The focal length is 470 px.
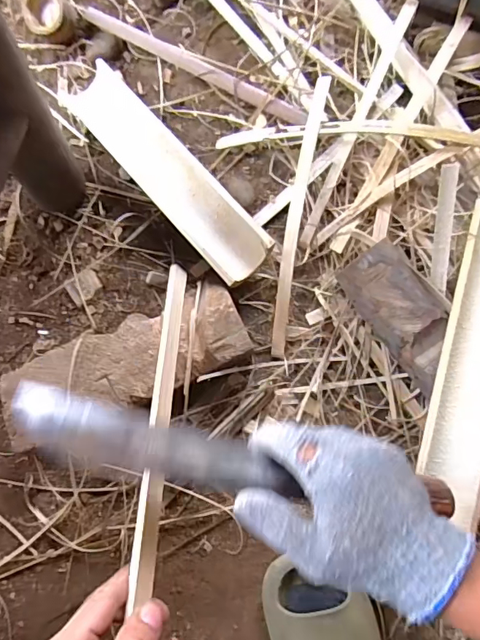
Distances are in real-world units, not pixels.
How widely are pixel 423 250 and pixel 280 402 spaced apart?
0.25 m

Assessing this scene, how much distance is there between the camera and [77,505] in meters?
0.54

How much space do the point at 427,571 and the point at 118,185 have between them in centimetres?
55.8

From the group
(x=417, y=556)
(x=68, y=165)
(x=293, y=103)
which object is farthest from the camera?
(x=293, y=103)

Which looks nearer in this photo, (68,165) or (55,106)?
(68,165)

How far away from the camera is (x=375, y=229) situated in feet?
1.88

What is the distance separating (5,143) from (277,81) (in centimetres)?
36.5

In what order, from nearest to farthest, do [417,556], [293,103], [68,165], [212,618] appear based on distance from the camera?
[417,556]
[212,618]
[68,165]
[293,103]

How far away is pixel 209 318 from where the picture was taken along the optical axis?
0.54 meters

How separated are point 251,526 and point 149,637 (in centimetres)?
8.7

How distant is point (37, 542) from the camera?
52.5 cm

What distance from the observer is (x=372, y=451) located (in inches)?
12.82

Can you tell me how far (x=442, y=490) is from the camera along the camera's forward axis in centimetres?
39.2

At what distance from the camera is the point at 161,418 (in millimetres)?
357

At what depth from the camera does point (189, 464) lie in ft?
1.01

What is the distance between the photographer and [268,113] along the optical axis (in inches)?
25.02

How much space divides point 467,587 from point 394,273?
1.021 feet

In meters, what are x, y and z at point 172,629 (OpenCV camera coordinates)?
(-0.075, 0.340, 0.504)

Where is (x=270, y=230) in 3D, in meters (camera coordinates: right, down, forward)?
(0.040, -0.116, 0.614)

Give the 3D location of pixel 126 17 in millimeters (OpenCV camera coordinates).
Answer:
(-160, -427, 668)

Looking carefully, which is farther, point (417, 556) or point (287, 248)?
point (287, 248)

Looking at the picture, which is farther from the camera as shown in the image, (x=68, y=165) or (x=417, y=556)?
(x=68, y=165)

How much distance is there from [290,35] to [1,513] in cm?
72.2
